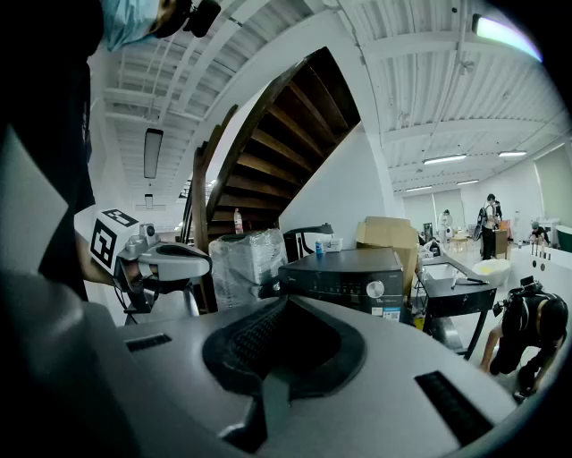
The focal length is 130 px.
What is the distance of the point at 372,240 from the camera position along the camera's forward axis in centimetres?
110.1

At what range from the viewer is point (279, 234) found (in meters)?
1.248

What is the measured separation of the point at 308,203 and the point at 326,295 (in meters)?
1.706

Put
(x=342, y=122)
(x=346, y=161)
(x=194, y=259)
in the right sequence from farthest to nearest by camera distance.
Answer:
(x=346, y=161)
(x=342, y=122)
(x=194, y=259)

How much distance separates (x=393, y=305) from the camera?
15.24 inches

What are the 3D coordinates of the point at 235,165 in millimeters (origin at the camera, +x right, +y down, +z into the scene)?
(-506, -635, 1186)

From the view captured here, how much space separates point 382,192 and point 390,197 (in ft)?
1.506

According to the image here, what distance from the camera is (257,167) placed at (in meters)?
1.395

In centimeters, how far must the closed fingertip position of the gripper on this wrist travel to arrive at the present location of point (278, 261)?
106.5

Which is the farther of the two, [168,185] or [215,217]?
[168,185]

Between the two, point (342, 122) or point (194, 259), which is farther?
point (342, 122)

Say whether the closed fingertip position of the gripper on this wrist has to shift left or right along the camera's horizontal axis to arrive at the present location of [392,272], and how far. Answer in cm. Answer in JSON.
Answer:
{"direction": "right", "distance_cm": 38.5}

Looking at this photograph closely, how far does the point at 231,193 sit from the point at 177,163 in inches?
62.22

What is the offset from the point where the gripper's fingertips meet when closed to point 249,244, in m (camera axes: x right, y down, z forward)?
(-0.277, 0.051, 0.877)

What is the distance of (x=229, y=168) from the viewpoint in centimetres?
119.2

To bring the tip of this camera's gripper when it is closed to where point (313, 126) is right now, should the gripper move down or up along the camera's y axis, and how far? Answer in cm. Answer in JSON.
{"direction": "up", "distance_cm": 129.1}

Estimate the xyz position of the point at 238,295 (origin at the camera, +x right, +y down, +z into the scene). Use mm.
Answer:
(-397, 519, 986)

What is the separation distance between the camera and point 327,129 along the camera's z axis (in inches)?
57.39

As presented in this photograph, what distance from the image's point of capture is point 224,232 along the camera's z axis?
6.094 ft

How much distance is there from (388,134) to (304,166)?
5.852ft

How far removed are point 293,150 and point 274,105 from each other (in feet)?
2.105

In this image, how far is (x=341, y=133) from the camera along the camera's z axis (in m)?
1.648

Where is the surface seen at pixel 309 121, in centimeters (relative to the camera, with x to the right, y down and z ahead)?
(24.6, -123.4, 127.1)

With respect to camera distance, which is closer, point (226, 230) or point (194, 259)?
point (194, 259)

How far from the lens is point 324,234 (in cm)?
155.6

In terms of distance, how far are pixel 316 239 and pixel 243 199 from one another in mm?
1096

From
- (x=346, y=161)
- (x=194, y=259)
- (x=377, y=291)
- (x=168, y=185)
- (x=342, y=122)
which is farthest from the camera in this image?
(x=168, y=185)
